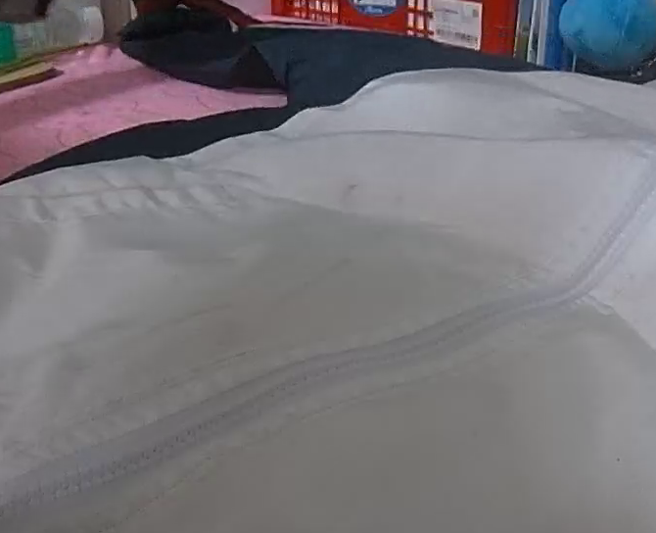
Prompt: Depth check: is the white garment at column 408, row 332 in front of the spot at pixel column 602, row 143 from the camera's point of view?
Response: Yep.

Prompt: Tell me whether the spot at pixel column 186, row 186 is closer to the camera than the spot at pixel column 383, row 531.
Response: Nope.

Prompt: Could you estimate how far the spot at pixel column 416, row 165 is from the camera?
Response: Roughly 0.291 meters.

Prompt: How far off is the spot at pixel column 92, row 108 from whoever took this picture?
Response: Roughly 0.519 meters.

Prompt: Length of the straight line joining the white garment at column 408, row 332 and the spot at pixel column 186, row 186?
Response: Roughly 0.129 meters.

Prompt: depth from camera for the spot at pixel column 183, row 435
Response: Roughly 0.175 meters.

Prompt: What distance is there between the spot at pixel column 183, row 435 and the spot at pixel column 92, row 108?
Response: Roughly 0.405 meters.

